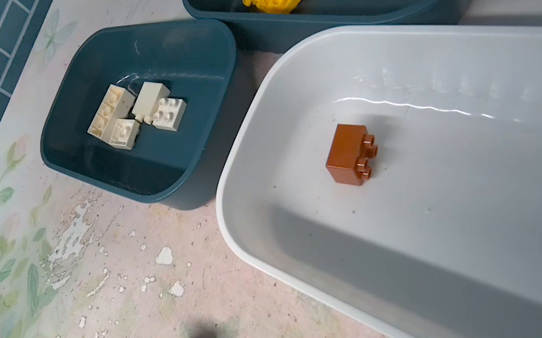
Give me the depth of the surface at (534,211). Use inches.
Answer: 9.6in
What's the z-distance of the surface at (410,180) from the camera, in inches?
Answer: 10.8in
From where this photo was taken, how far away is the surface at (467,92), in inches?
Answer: 10.5in
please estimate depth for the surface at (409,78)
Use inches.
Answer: 10.8in
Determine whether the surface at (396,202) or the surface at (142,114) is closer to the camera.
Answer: The surface at (396,202)
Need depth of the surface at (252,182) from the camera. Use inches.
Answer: 11.2in
